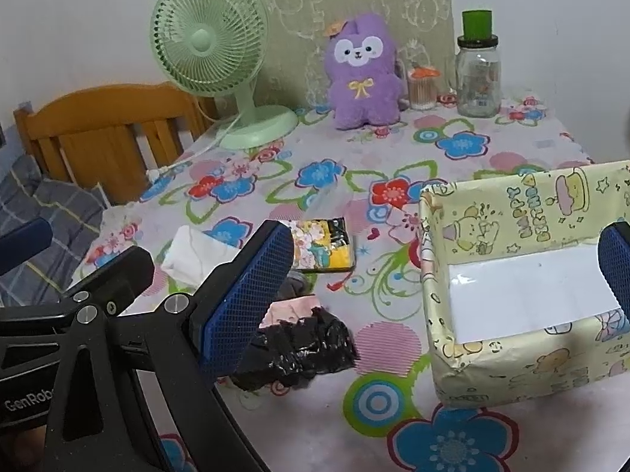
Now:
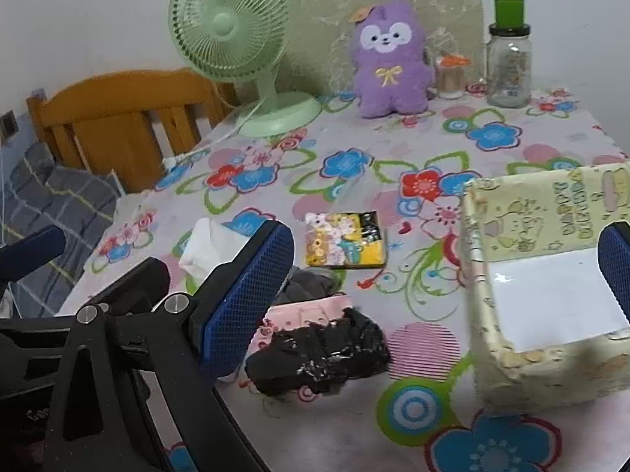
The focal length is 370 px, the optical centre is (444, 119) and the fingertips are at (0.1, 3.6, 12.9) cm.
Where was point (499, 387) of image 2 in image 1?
[445, 377]
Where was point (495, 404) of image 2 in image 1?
[448, 396]
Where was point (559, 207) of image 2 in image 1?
[514, 211]
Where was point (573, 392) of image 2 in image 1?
[522, 385]
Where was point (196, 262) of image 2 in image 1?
[177, 266]
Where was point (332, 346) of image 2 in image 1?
[300, 342]
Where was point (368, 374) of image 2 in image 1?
[336, 369]
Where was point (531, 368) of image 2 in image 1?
[471, 358]
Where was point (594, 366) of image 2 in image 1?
[535, 359]
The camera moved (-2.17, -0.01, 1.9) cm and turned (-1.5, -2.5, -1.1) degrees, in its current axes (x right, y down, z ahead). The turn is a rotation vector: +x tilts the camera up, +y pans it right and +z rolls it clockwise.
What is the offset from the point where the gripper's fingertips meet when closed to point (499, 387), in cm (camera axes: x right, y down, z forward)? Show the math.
In image 1: (445, 377)
Lens distortion: too large to triangulate
Depth by eye ≈ 14.6 cm
Right of the camera ≈ 2.7 cm
Down from the camera ≈ 13.2 cm
Offset = (right, down, depth) − fingertips = (2.7, 13.2, 14.6) − (0.1, 3.6, 12.9) = (2.6, 9.6, 1.7) cm
If I closed now, would that point be between the fingertips? no
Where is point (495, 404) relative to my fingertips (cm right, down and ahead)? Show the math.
In image 1: (448, 396)
Lens distortion: too large to triangulate
Depth by eye ≈ 16.2 cm
Right of the camera ≈ 2.9 cm
Down from the camera ≈ 16.2 cm
Offset = (right, down, depth) − fingertips = (2.9, 16.2, 16.2) − (0.1, 3.6, 12.9) = (2.8, 12.6, 3.3) cm
If I closed now, would that point be between the fingertips? no
